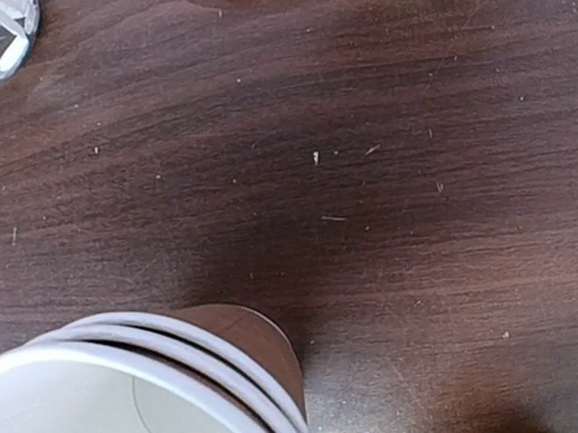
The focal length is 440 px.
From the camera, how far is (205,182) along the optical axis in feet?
0.627

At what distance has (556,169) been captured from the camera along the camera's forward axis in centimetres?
16.8

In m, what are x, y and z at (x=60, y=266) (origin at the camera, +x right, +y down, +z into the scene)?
(-0.116, 0.025, 0.202)

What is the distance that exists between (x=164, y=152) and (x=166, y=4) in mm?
77

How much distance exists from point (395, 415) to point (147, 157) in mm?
161

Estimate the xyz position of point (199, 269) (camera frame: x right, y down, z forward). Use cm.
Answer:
(-3.9, 2.3, 19.1)

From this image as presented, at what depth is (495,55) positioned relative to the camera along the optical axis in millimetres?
173

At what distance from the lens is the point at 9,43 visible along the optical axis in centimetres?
19.8

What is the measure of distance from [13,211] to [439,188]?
215 millimetres

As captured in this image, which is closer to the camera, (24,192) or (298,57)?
(298,57)

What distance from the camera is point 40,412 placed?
95 millimetres

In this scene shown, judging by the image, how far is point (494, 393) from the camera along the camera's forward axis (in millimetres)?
169

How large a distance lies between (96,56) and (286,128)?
109 mm

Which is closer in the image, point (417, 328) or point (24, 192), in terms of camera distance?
point (417, 328)

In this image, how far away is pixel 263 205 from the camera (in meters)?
0.187

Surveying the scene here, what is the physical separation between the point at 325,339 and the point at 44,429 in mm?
117

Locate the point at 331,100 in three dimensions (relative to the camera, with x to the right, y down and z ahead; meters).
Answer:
(0.018, -0.050, 0.184)

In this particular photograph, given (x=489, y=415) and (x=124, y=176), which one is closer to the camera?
(x=489, y=415)

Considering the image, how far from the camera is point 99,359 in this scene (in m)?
0.068

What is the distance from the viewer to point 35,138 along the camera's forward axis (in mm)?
207
